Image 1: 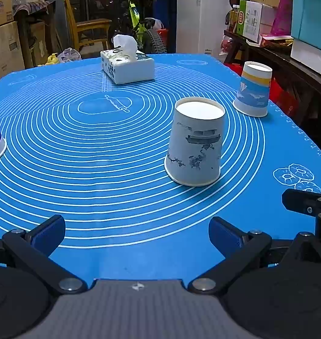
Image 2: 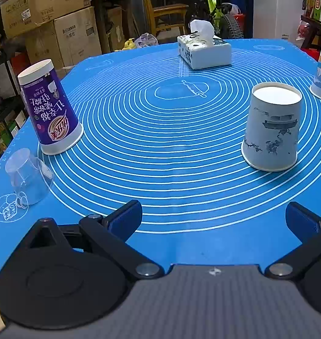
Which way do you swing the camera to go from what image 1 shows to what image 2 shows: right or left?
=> Left.
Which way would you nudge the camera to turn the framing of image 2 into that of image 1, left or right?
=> Right.
